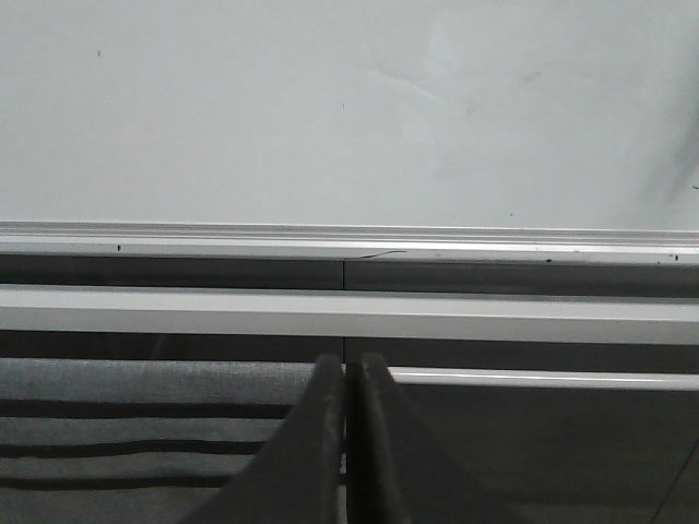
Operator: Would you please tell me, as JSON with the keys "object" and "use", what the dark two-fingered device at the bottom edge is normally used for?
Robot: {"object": "gripper", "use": "grasping and holding objects"}
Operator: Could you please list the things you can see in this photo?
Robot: I can see a pale, lightly marked flat surface, silvery metal rails, dark panels, grey fabric with black stripes, and dark gripper fingers.
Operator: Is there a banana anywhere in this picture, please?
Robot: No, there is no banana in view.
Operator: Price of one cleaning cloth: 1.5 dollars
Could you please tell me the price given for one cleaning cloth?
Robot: 1.5 dollars
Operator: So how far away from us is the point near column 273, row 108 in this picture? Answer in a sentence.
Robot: The range from the camera to the point near column 273, row 108 is 23.7 centimeters.
